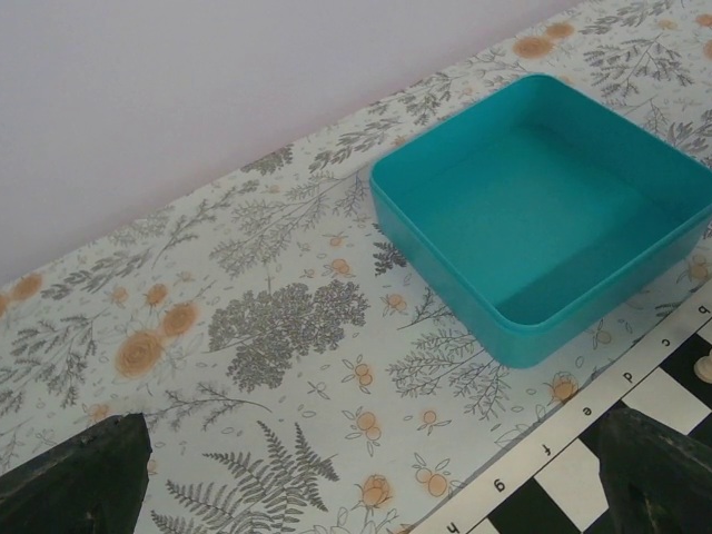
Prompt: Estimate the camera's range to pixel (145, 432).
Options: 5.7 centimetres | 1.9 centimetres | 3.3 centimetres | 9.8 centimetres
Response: 9.8 centimetres

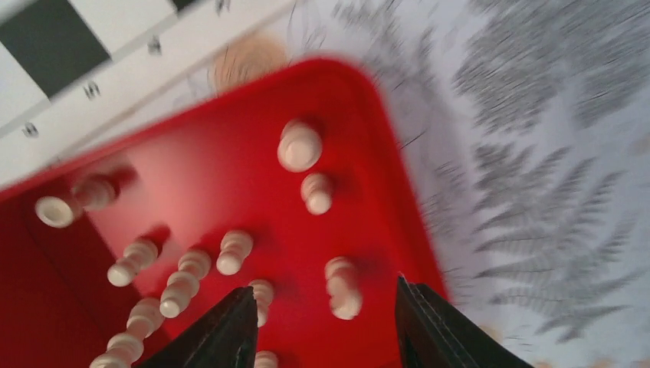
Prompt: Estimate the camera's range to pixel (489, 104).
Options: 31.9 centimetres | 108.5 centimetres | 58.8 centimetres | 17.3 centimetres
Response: 17.3 centimetres

